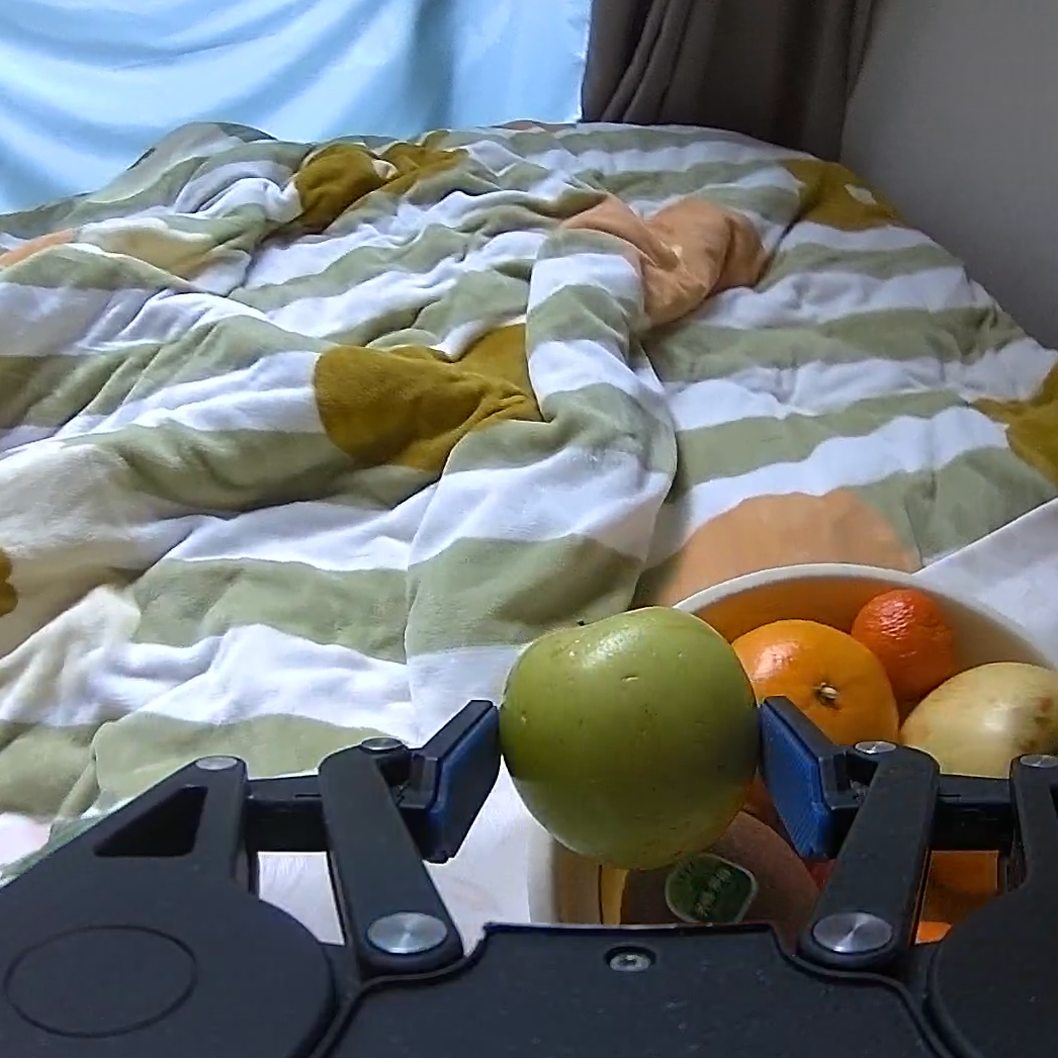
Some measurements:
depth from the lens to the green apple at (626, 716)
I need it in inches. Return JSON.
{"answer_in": 5.0}
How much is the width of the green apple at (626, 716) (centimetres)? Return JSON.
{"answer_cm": 4.7}
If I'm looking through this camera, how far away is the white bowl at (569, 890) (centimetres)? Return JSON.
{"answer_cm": 17.2}
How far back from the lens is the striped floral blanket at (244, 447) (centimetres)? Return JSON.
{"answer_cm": 49.1}
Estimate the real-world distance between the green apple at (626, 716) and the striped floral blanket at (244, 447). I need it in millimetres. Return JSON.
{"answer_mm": 467}
